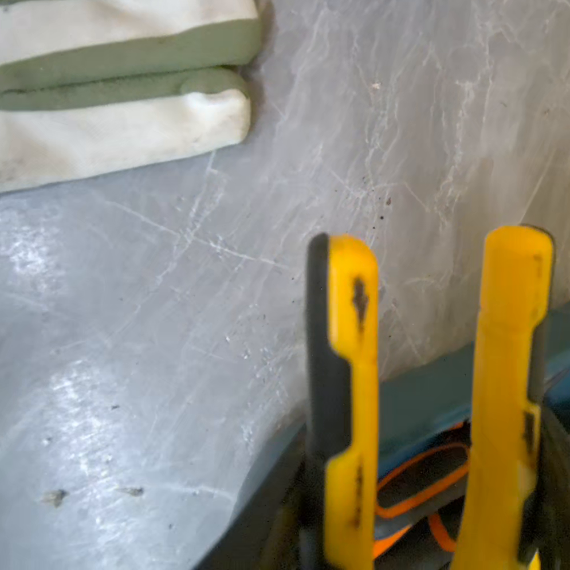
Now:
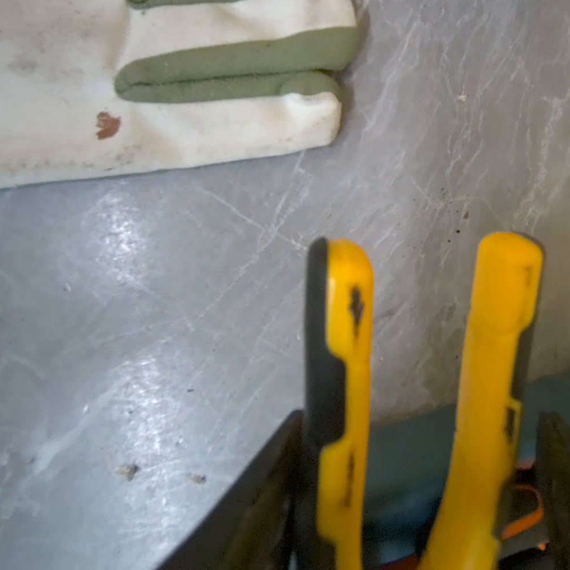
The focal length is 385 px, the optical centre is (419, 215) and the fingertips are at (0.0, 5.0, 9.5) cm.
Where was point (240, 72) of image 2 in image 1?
[132, 72]
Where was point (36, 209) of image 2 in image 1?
out of view
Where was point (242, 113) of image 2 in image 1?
[140, 116]
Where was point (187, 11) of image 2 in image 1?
[60, 6]
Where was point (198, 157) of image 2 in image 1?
[94, 167]
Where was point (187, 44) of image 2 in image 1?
[65, 44]
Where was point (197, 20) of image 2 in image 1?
[74, 17]
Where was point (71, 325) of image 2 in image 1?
out of view
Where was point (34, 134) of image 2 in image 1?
out of view
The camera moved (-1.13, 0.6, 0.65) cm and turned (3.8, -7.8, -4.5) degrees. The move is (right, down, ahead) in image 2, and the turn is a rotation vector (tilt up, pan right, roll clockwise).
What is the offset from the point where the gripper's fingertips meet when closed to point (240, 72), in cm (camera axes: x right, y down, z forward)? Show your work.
Same point in image 1: (132, 72)
Lens distortion: small
With the camera's turn undone = (132, 72) rotated by (-3.8, 7.8, 4.5) degrees = (221, 93)
Shift in y = 93 - 72 = 21 px
Pixels from centre = 93 - 215 = -122 px
Depth = (focal length * move down - pixels from centre * move ahead) / shift = (385 * 0.6 - (-122) * 0.65) / 21 = (231 - (-79.3)) / 21 = 310.3 / 21 = 14.8 cm
Right of the camera ≈ -6.9 cm
Down from the camera ≈ -5.1 cm
Offset = (right, down, depth) - fingertips = (-6.9, -5.1, 14.8) - (0.0, 5.0, 9.5) = (-6.9, -10.1, 5.3) cm
Would the fingertips close on that exact spot? no
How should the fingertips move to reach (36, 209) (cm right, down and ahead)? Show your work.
Same point in image 1: out of view, so can't triangulate
Estimated depth ≈ 14.9 cm
Right of the camera = (x - centre x) * depth / focal length = (36 - 419) * 14.9 / 385 = -14.8 cm
Down from the camera = (y - centre y) * depth / focal length = (209 - 215) * 14.9 / 385 = -0.2 cm
Offset = (right, down, depth) - fingertips = (-14.8, -0.2, 14.9) - (0.0, 5.0, 9.5) = (-14.8, -5.2, 5.4) cm
Would the fingertips close on that exact spot? no
